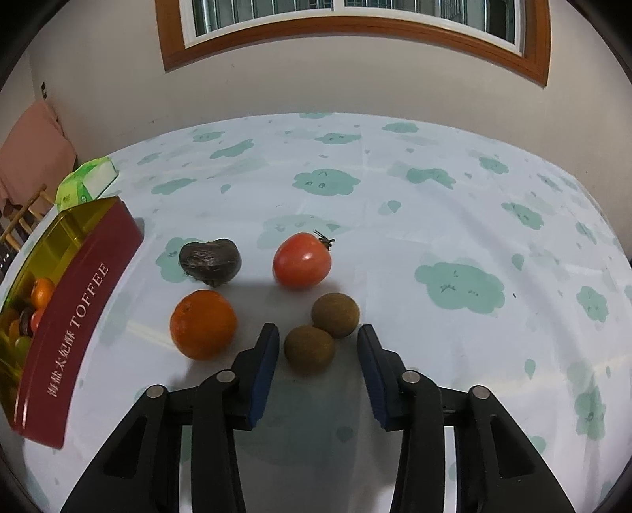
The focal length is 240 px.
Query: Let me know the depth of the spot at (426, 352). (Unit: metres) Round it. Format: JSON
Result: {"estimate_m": 0.12}
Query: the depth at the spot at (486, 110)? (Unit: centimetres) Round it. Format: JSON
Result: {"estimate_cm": 56}
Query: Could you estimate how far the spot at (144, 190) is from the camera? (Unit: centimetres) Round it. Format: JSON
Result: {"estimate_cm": 26}
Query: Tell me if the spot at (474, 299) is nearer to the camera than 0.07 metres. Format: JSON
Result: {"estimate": false}
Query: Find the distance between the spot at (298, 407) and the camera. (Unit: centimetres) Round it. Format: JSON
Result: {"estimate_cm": 11}
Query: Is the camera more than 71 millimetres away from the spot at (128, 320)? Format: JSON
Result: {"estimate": true}
